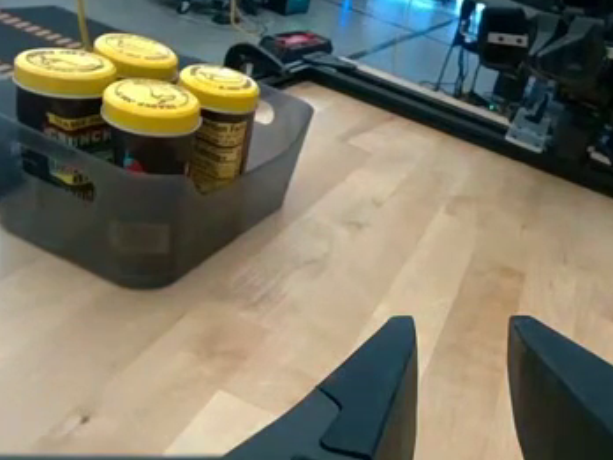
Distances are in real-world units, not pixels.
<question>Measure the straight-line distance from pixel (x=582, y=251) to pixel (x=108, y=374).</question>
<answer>That's roughly 43.1 centimeters.</answer>
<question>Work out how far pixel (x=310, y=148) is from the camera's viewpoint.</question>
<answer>Its depth is about 59.6 centimeters.</answer>
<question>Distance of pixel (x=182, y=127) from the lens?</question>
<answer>The depth is 31.7 centimeters.</answer>
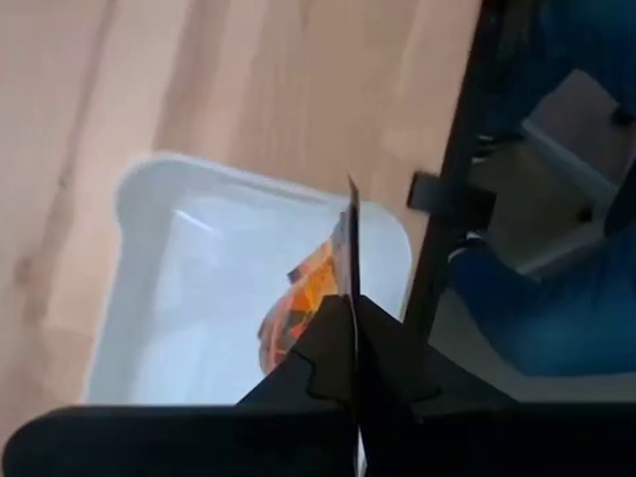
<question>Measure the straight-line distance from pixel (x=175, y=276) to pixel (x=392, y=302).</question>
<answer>That's roughly 14.2 centimeters.</answer>
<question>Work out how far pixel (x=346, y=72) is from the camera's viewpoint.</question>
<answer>Its depth is about 28.4 centimeters.</answer>
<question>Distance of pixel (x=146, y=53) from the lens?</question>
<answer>The depth is 25.9 centimeters.</answer>
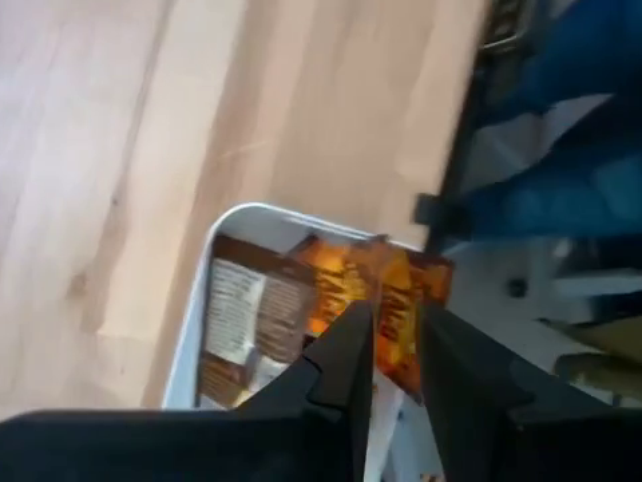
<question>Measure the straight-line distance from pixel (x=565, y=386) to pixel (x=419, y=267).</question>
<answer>That's roughly 18.9 centimeters.</answer>
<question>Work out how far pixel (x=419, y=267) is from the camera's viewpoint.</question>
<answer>Its depth is about 24.7 centimeters.</answer>
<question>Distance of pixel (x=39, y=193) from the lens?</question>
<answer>The depth is 26.4 centimeters.</answer>
